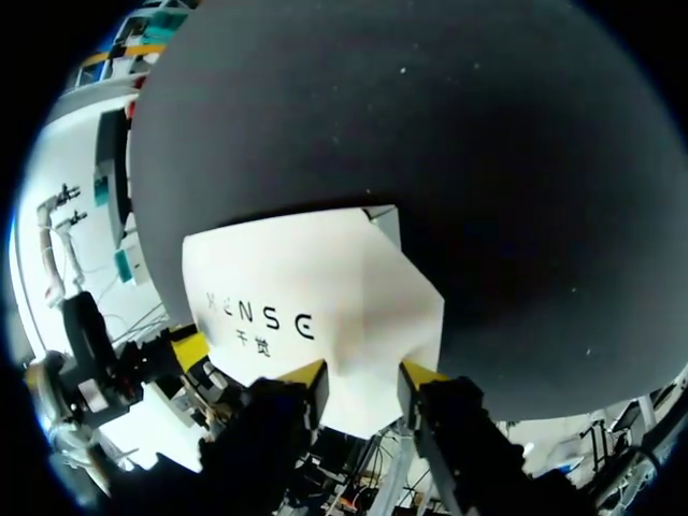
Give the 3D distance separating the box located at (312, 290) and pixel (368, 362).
About 4.6 centimeters.

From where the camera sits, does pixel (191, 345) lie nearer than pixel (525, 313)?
No.

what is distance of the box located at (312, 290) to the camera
About 11.3 centimeters.

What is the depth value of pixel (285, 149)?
About 13.7 centimeters.

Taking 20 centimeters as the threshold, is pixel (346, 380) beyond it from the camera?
No.

